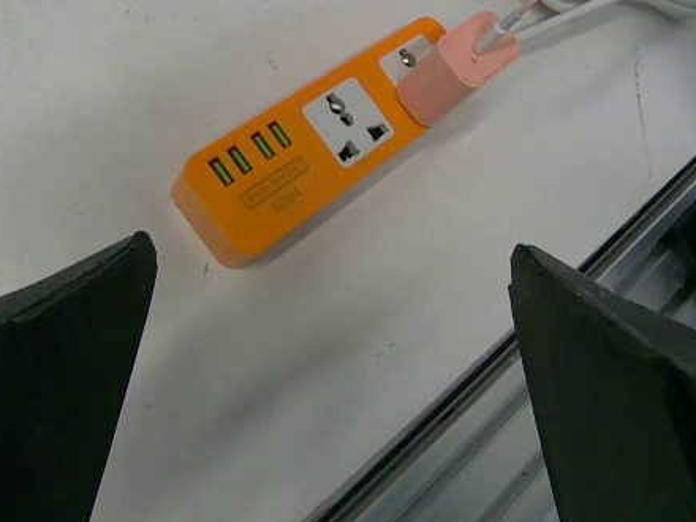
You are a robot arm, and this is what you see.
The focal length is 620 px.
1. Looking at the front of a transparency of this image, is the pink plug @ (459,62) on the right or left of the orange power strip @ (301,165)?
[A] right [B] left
[A] right
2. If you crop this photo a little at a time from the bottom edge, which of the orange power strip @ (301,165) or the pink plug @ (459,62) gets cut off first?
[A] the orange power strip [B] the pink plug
[A] the orange power strip
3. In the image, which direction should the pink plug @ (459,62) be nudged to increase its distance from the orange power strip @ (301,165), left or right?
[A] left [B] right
[B] right
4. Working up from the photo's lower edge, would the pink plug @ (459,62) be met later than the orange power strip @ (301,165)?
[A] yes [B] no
[A] yes
